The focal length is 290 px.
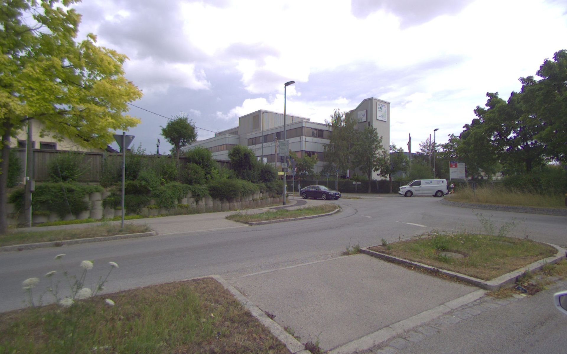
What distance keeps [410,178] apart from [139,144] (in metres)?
34.6

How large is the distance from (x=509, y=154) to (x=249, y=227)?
2060 centimetres

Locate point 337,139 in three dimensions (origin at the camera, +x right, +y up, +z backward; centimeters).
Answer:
(908, 670, -5150)

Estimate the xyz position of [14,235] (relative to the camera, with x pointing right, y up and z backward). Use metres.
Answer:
(-6.71, -1.34, -7.19)

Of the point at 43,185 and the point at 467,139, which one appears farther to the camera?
the point at 467,139

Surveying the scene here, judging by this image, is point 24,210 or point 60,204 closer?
point 24,210

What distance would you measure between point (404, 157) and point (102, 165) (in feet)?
111

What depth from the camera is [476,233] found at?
7.35 metres

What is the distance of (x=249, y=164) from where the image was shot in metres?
22.5

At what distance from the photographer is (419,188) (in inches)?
1275

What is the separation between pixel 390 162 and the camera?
38108 mm

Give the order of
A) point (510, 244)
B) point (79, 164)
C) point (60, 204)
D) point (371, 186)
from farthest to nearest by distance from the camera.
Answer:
1. point (371, 186)
2. point (79, 164)
3. point (60, 204)
4. point (510, 244)

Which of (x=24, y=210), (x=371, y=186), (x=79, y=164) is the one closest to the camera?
(x=24, y=210)

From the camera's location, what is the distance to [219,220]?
36.7 feet

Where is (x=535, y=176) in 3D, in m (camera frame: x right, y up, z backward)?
(15.38, 0.17, -17.88)

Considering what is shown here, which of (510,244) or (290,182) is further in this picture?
(290,182)

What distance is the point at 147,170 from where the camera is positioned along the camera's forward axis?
595 inches

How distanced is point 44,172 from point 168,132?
241 inches

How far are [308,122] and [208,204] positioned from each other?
138 feet

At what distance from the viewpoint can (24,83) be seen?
6.90 metres

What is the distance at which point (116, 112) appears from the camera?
315 inches

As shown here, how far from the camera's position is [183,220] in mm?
11153

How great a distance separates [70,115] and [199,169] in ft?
28.2
